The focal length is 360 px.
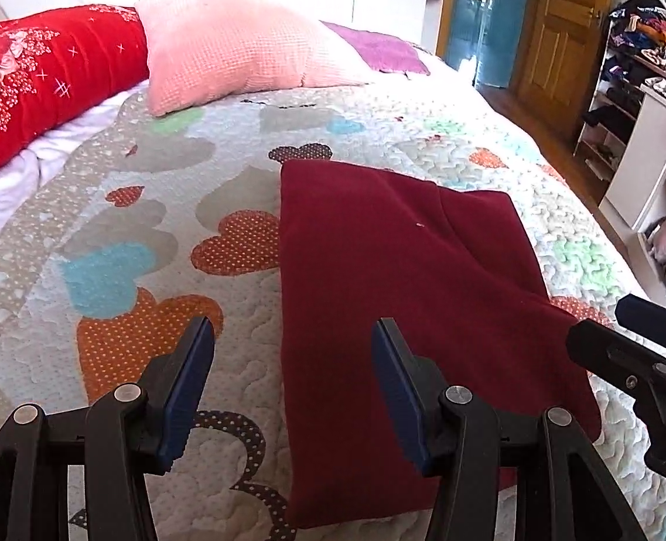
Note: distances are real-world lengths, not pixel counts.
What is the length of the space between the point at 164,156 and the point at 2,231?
0.717 ft

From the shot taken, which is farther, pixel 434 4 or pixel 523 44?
pixel 523 44

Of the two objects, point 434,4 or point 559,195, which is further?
point 434,4

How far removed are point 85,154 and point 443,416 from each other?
0.495 meters

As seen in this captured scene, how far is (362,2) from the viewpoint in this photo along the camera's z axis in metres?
1.523

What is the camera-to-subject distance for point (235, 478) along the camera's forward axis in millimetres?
140

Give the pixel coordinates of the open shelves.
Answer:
(646, 50)

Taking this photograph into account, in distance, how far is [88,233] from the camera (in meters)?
0.285

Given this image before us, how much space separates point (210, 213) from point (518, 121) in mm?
2453

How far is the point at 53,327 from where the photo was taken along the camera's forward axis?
0.690 feet

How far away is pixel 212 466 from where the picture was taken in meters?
0.143

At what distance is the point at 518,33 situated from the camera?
225.9 centimetres

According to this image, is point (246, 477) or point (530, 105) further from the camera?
point (530, 105)

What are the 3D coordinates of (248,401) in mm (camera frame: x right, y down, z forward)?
(-41, 67, 171)

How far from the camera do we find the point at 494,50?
94.85 inches

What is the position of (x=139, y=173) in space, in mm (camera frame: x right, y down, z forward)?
(-220, -110, 360)

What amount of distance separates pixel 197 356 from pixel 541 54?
118.65 inches

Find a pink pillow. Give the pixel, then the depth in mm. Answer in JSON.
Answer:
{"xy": [236, 50], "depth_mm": 440}

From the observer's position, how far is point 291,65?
491 millimetres
